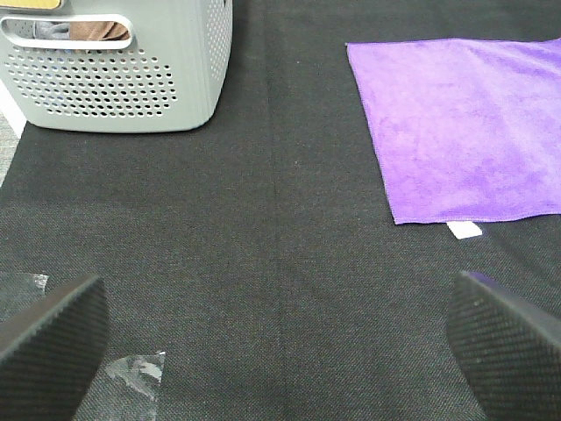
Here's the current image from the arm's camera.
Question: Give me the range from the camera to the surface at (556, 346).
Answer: The camera is 8.1 cm from the surface at (556, 346).

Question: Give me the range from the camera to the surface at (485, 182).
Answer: The camera is 40.4 cm from the surface at (485, 182).

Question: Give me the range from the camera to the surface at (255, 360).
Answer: The camera is 29.5 cm from the surface at (255, 360).

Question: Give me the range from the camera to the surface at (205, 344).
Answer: The camera is 30.2 cm from the surface at (205, 344).

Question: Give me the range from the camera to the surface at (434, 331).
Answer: The camera is 31.2 cm from the surface at (434, 331).

